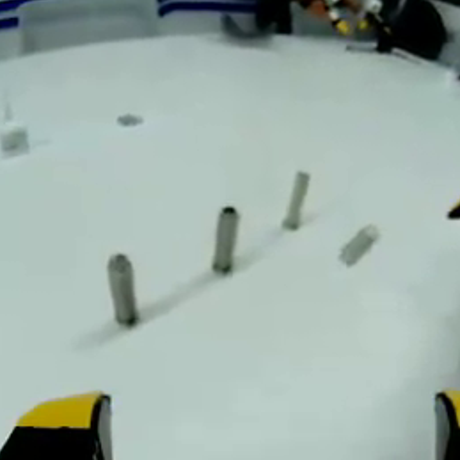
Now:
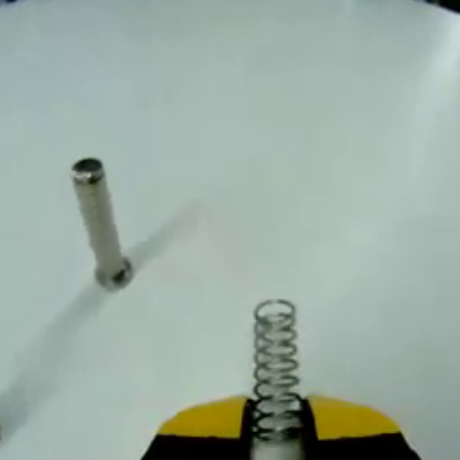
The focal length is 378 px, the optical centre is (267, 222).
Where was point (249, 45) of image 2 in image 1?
[364, 125]
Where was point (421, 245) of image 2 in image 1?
[437, 249]
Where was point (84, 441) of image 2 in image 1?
[276, 276]
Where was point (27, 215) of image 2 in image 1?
[244, 190]
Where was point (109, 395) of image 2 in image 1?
[289, 263]
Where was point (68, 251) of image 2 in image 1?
[269, 210]
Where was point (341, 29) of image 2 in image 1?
[430, 121]
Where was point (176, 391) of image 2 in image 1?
[318, 268]
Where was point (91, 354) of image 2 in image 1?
[282, 249]
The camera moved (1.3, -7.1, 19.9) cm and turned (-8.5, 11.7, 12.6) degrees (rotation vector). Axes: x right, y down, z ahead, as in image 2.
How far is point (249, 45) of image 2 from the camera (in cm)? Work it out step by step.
Match in image 1: (364, 125)
Lens distortion: too large to triangulate
Depth ≈ 40.3 cm
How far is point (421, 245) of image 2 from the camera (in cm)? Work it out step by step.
Match in image 1: (437, 249)
Lens distortion: too large to triangulate
Depth ≈ 19.1 cm
